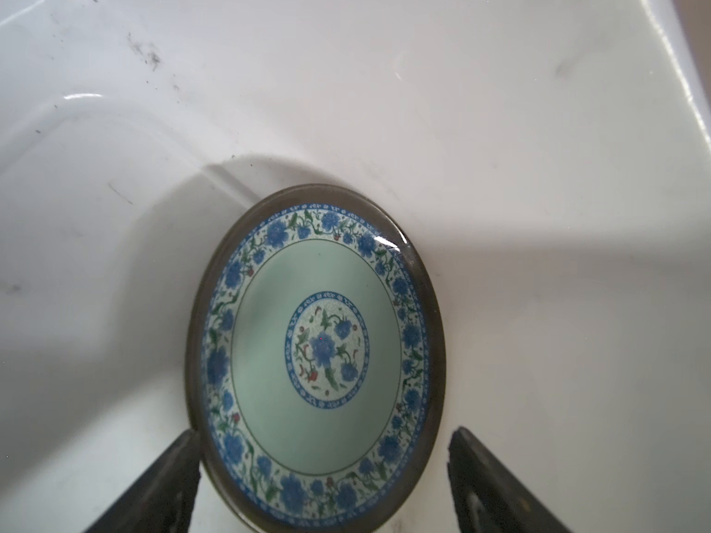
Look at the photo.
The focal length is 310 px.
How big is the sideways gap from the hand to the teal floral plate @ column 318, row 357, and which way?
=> Around 0.1 cm to the left.
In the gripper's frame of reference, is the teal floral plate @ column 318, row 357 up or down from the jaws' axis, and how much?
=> Shift 2.1 cm down.
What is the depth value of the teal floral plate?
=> Its depth is about 15.6 cm.
